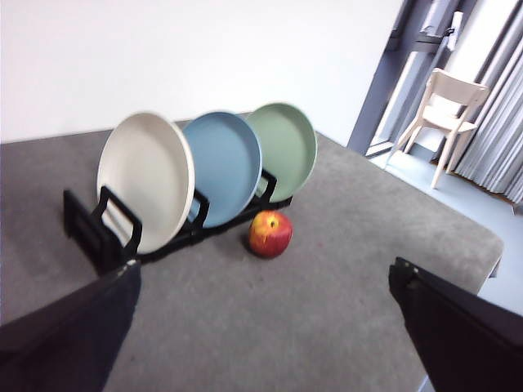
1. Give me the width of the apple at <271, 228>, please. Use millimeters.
Maybe 67 mm.
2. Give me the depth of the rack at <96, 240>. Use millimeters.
It's 514 mm away.
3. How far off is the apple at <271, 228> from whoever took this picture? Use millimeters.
Close to 595 mm.
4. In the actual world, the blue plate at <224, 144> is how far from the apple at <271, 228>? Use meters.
Straight line: 0.172 m.
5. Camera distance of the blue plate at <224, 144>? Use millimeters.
Around 648 mm.
